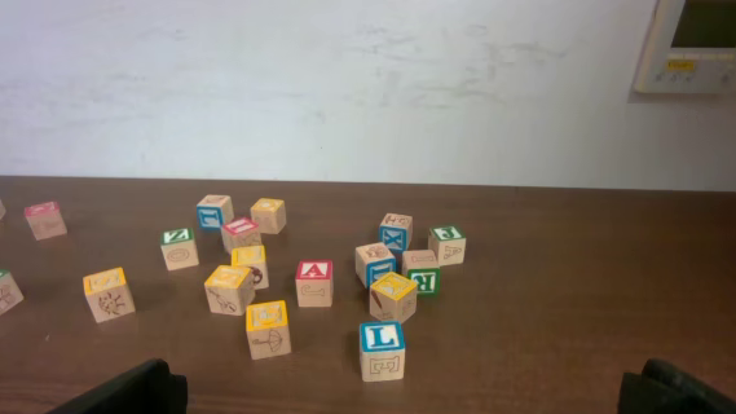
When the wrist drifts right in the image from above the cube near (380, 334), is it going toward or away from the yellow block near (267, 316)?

away from

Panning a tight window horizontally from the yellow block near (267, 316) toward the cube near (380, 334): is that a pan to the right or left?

right

